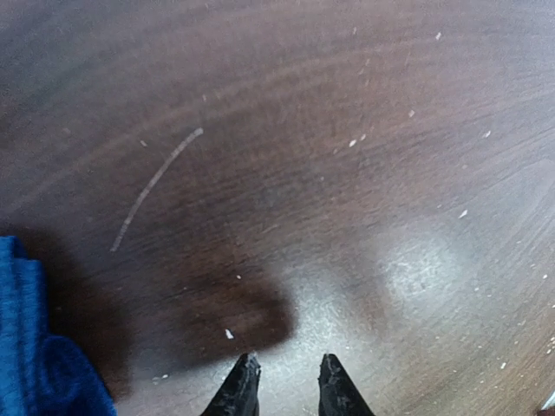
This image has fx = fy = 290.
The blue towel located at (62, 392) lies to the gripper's left.
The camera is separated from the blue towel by 2.8 inches.
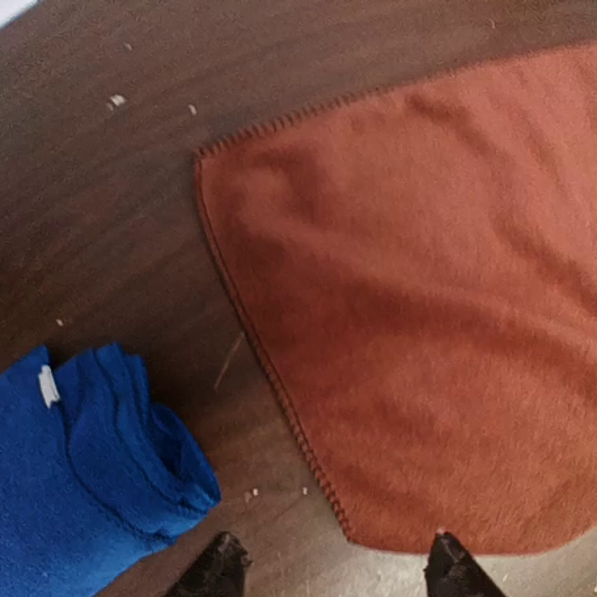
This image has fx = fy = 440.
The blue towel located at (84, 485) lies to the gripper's left.
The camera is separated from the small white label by 7.4 inches.
